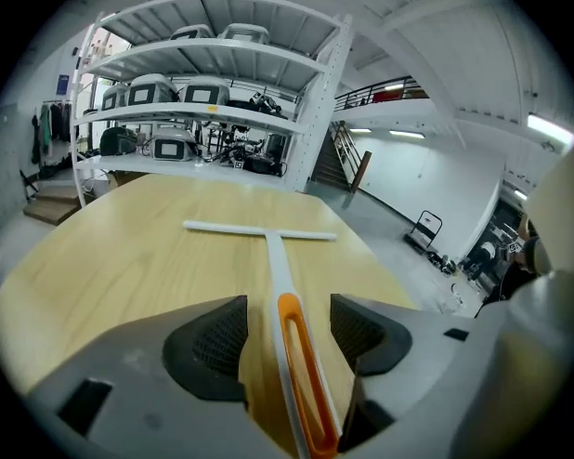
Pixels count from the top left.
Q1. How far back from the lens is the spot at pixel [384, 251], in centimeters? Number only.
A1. 171

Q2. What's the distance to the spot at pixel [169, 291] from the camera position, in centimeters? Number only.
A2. 10

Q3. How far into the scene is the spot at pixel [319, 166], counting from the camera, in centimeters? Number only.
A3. 365

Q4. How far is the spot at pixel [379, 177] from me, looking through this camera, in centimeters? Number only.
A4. 395

